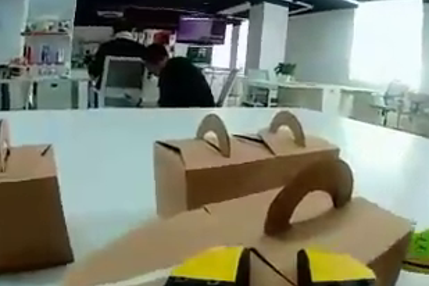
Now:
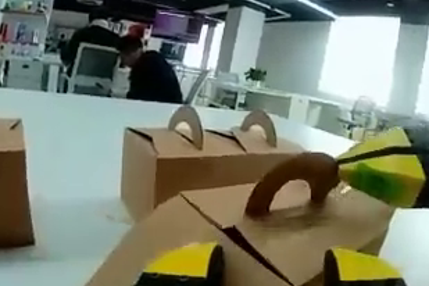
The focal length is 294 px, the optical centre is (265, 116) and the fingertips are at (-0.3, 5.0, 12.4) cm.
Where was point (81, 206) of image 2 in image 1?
[118, 220]
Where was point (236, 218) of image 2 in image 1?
[260, 228]
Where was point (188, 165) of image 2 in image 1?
[216, 174]
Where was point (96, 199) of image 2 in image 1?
[133, 212]
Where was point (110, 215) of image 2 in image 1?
[146, 227]
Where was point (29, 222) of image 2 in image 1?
[67, 242]
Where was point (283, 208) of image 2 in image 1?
[305, 220]
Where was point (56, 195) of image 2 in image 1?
[92, 212]
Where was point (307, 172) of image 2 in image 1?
[325, 182]
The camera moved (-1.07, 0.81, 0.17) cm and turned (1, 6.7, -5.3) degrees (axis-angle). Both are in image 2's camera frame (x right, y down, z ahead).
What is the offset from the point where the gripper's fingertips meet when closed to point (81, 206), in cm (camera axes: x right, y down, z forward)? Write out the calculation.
Match in image 1: (118, 220)
Lens distortion: too large to triangulate
Estimated depth ~ 25.2 cm
Right of the camera ~ -19.2 cm
Down from the camera ~ 9.4 cm
Offset = (right, down, depth) - fingertips = (-19.2, 9.4, 25.2) - (-0.3, 5.0, 12.4) = (-18.9, 4.4, 12.8) cm
Is that point where the fingertips would close? no
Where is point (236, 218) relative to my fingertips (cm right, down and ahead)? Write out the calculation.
Match in image 1: (260, 228)
Lens distortion: small
Corrected for the turn = (260, 228) rotated by (-1, -6.7, 5.3) degrees = (214, 233)
Shift in x = 214 - 236 = -22 px
Pixels from centre = 214 - 265 = -51 px
Depth = (focal length * move right - pixels from centre * move ahead) / shift = (294 * (-1.07) - (-51) * 0.17) / (-22) = (-314.58 - (-8.67)) / (-22) = -305.91 / (-22) = 13.9 cm
Right of the camera ~ -1.4 cm
Down from the camera ~ 5.1 cm
Offset = (right, down, depth) - fingertips = (-1.4, 5.1, 13.9) - (-0.3, 5.0, 12.4) = (-1.1, 0.1, 1.5) cm
Is that point where the fingertips would close? maybe
